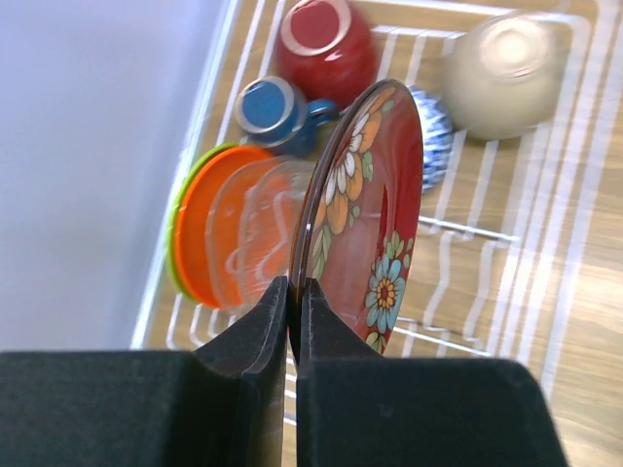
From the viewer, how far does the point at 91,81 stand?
352 millimetres

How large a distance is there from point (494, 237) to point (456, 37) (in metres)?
0.22

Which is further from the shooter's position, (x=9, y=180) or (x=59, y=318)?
(x=59, y=318)

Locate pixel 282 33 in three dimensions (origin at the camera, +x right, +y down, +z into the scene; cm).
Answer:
(-2.9, -19.1, 35.4)

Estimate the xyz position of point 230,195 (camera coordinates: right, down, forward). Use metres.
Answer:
(-0.069, -0.035, 0.312)

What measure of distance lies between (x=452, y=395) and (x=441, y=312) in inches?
14.67

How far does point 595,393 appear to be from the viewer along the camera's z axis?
346 mm

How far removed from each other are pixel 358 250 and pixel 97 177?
313 mm

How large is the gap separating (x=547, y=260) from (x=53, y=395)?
0.41m

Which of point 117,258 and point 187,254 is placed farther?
point 117,258

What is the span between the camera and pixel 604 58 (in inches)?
14.54

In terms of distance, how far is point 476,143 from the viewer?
1.271ft

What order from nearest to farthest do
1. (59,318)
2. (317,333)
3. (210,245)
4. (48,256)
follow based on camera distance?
1. (317,333)
2. (210,245)
3. (48,256)
4. (59,318)

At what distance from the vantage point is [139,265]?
47.3 centimetres

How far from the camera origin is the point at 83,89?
34.6 cm

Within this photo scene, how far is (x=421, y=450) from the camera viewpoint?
0.03 meters

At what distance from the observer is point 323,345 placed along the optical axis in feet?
0.27
